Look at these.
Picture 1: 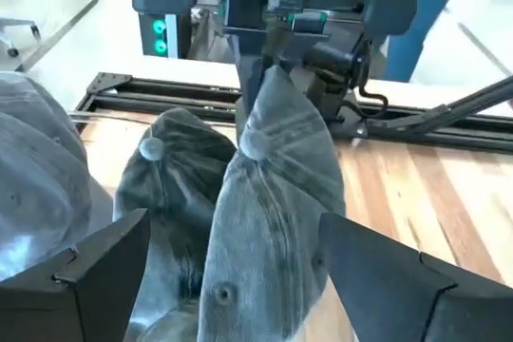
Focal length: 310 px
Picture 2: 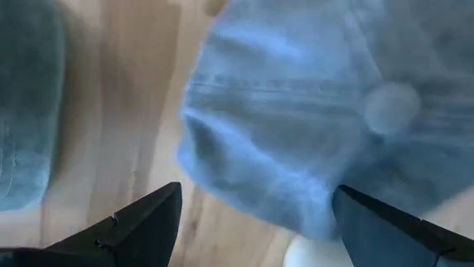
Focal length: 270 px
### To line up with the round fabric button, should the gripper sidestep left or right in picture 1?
left

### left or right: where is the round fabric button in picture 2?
right

